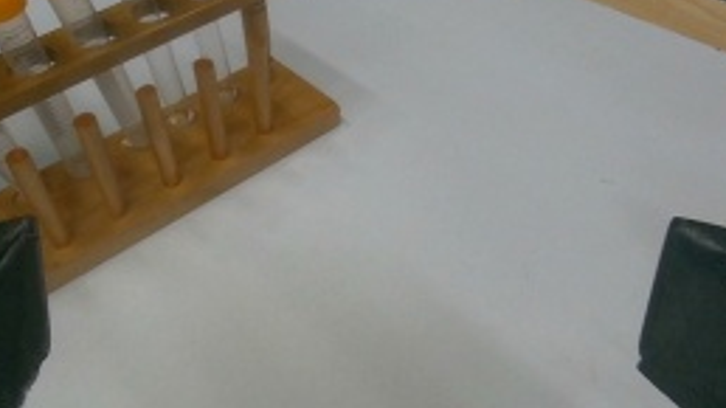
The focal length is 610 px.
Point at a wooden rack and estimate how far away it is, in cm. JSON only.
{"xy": [150, 184], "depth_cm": 31.3}
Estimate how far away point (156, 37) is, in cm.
28.2
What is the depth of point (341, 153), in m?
0.34
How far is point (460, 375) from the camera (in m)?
0.24
